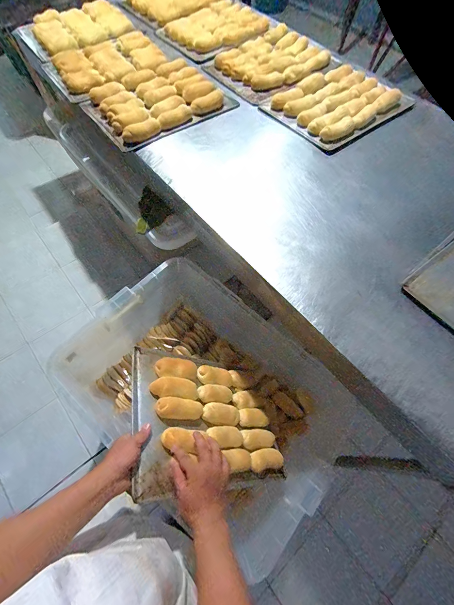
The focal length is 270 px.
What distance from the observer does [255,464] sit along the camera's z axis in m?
0.701

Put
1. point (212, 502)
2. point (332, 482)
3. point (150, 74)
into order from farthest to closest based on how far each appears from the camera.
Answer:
point (150, 74), point (332, 482), point (212, 502)

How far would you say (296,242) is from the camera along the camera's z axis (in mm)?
688

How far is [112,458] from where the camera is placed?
492 millimetres

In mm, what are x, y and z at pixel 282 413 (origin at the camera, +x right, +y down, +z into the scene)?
(182, 365, 900)

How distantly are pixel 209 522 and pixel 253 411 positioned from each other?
37.0 cm

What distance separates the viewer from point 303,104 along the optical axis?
91.7 centimetres

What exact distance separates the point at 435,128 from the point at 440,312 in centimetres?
69.9

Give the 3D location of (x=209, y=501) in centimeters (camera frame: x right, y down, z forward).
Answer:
(-3.1, 34.4, 47.3)

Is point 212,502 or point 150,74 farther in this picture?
point 150,74

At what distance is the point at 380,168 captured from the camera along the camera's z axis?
2.704 feet

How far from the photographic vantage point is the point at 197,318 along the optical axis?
3.471 ft

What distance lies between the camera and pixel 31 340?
4.280 feet

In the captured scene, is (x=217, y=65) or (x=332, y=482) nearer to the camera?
(x=332, y=482)

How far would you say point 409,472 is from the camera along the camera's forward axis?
2.007 ft

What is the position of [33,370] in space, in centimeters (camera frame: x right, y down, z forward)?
(-87.4, 30.8, 123.4)

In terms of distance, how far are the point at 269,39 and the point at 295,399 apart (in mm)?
1473

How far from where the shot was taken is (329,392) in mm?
851

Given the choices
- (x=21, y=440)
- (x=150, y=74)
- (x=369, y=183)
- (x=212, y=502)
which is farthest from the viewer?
(x=21, y=440)

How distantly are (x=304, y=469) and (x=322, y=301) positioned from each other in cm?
49.0

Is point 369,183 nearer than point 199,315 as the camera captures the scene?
Yes

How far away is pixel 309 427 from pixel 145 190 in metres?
0.954

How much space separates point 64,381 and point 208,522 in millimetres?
1051
